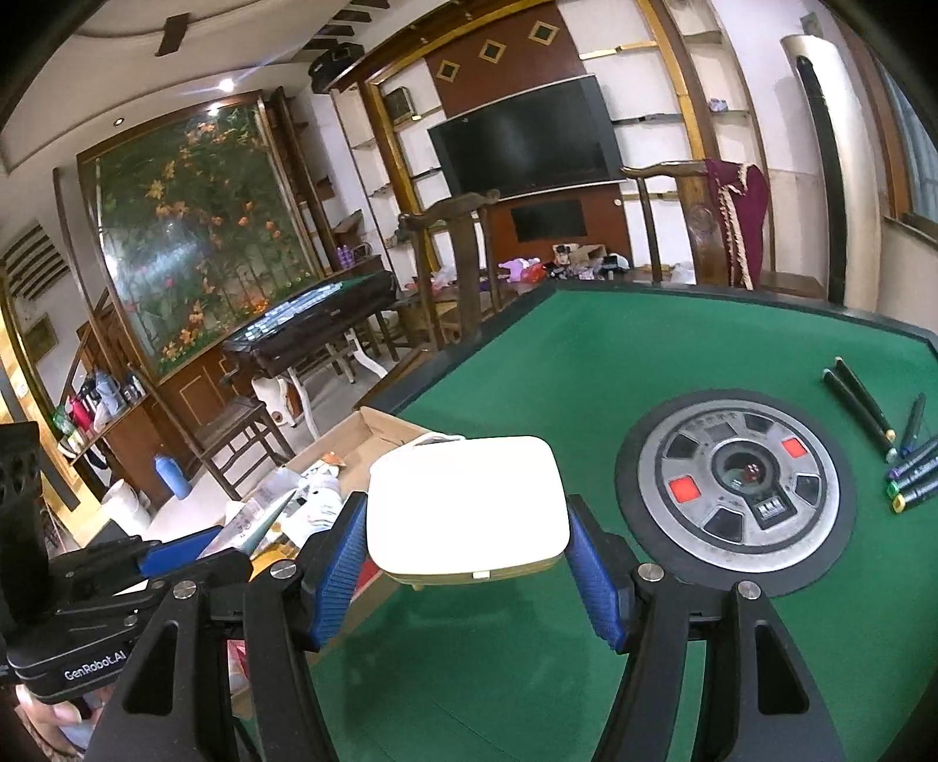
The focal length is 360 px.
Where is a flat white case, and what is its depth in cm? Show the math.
Location: (470, 503)
Edge pixels: (365, 521), (564, 495)
Span in pixels = √((564 − 365)² + (521 − 495)²) = 201 px
True span ≈ 6.2 cm
Depth = focal length × true span ÷ span in pixels = 360 × 6.2 ÷ 201 = 11.1 cm
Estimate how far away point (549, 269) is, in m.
2.020
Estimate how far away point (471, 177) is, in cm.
213.3
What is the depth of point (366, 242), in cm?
322.1
